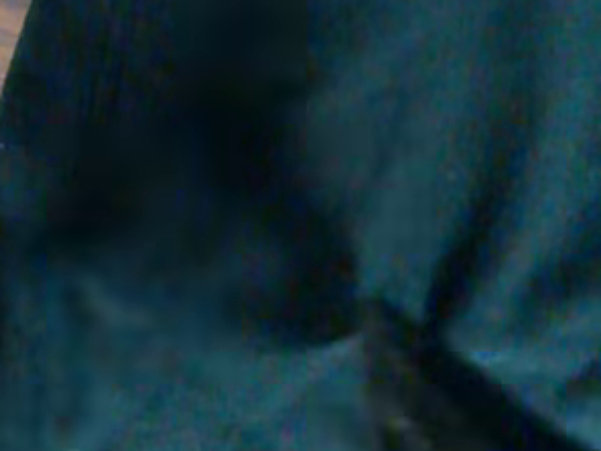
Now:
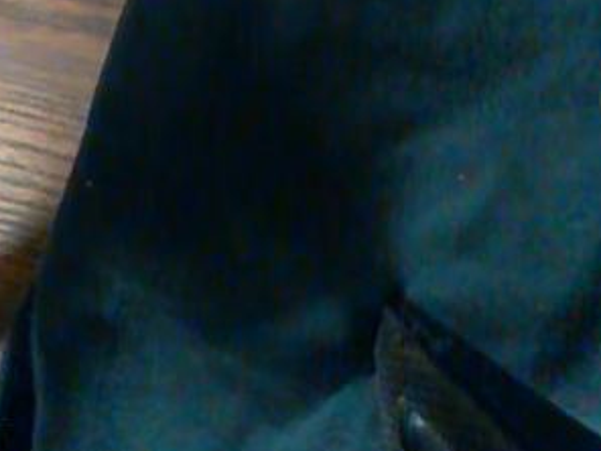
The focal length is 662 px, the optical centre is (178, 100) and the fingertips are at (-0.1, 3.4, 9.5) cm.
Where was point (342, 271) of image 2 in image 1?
[256, 223]
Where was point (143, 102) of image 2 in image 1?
[60, 70]
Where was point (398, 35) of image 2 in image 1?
[287, 6]
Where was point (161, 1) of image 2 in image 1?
out of view
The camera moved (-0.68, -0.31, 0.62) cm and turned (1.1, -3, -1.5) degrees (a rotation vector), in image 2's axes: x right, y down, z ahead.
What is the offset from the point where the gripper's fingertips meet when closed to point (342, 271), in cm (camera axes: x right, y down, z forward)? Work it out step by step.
Same point in image 1: (256, 223)
Lens distortion: small
With the camera's turn undone = (256, 223) rotated by (-1.1, 3, 1.5) degrees = (288, 240)
Shift in x = 288 - 342 = -54 px
Pixels from centre = 288 - 178 = 110 px
Depth = (focal length * move right - pixels from centre * move ahead) / shift = (662 * (-0.68) - 110 * 0.62) / (-54) = (-450.16 - 68.2) / (-54) = -518.36 / (-54) = 9.6 cm
Right of the camera = (x - centre x) * depth / focal length = (342 - 178) * 9.6 / 662 = 2.4 cm
Down from the camera = (y - centre y) * depth / focal length = (271 - 100) * 9.6 / 662 = 2.5 cm
From the fingertips = (right, down, depth) - fingertips = (2.4, 2.5, 9.6) - (-0.1, 3.4, 9.5) = (2.5, -0.9, 0.1) cm
Is that point where the fingertips would close? maybe
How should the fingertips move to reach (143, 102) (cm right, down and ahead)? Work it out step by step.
Same point in image 1: (60, 70)
Lens distortion: small
With the camera's turn undone = (60, 70) rotated by (-1.1, 3, 1.5) degrees = (96, 80)
Shift in x = 96 - 143 = -47 px
Pixels from centre = 96 - 178 = -82 px
Depth = (focal length * move right - pixels from centre * move ahead) / shift = (662 * (-0.68) - (-82) * 0.62) / (-47) = (-450.16 - (-50.84)) / (-47) = -399.32 / (-47) = 8.5 cm
Right of the camera = (x - centre x) * depth / focal length = (143 - 178) * 8.5 / 662 = -0.4 cm
Down from the camera = (y - centre y) * depth / focal length = (102 - 100) * 8.5 / 662 = 0.0 cm
From the fingertips = (right, down, depth) - fingertips = (-0.4, 0.0, 8.5) - (-0.1, 3.4, 9.5) = (-0.3, -3.4, -1.0) cm
Is that point where the fingertips would close? no
